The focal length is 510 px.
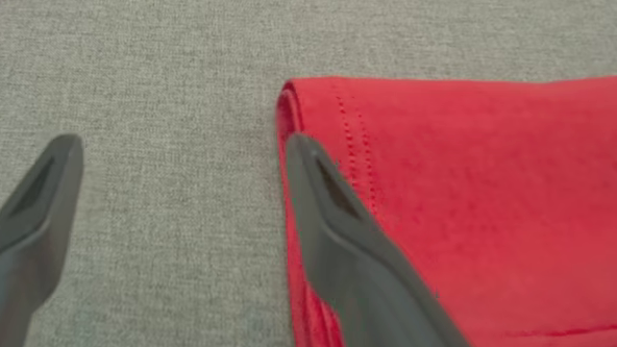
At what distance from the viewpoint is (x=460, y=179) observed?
0.163 meters

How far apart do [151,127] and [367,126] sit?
0.068 metres

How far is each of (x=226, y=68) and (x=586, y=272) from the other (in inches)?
4.78

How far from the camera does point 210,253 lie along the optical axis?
0.147 m

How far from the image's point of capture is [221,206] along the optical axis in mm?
155

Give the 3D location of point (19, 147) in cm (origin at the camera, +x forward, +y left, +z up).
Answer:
(14.9, 9.2, 0.7)

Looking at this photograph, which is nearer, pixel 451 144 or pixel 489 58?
pixel 451 144

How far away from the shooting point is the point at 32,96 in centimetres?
16.0

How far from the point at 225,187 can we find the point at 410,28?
0.349 feet

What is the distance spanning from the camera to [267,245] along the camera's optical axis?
0.152 metres

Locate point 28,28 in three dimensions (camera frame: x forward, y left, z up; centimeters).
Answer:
(17.7, 10.7, 5.6)

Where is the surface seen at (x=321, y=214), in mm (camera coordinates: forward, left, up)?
(92, -2, -7)

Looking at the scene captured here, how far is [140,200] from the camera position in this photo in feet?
0.491

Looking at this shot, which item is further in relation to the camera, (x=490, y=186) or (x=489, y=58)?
(x=489, y=58)

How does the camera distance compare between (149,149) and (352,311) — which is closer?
(352,311)

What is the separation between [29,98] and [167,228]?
7.0cm

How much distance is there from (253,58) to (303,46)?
2.1cm

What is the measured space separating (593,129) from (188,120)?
0.121m

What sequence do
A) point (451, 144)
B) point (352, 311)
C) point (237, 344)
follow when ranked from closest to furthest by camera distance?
point (352, 311)
point (237, 344)
point (451, 144)

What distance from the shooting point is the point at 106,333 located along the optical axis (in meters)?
0.129

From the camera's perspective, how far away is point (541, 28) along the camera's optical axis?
0.230m

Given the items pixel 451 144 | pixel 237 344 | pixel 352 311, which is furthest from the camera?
pixel 451 144

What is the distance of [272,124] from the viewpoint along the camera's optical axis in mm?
175
